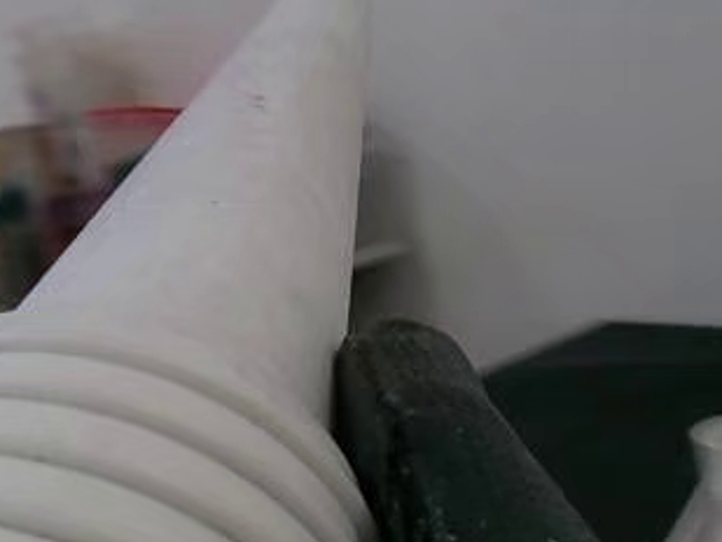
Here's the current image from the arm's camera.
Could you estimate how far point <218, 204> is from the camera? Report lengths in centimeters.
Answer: 9.7 centimeters
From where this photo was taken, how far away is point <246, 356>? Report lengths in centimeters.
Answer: 7.9 centimeters
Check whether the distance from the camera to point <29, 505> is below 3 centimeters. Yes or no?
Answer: No
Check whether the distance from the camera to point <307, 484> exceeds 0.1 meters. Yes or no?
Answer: No
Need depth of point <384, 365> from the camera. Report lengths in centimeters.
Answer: 8.3 centimeters
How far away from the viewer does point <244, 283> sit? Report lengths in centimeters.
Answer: 8.7 centimeters
